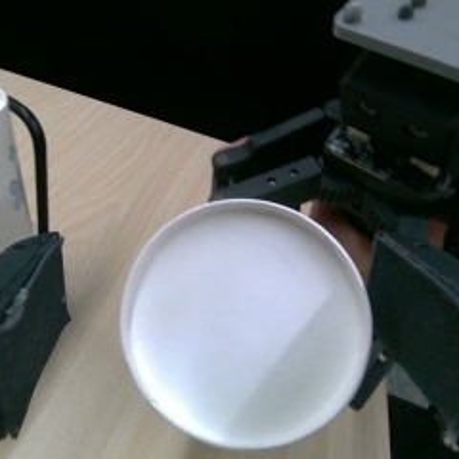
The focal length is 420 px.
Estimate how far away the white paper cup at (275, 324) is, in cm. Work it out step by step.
Actual span ≈ 5.5 cm
Edge pixels: (121, 324), (370, 324)
Span in pixels = 370 - 121 = 249 px
Depth = focal length * actual span / span in pixels = 420 * 5.5 / 249 = 9.3 cm
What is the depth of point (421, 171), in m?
0.157
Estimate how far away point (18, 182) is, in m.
0.200
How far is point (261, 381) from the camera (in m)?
0.091
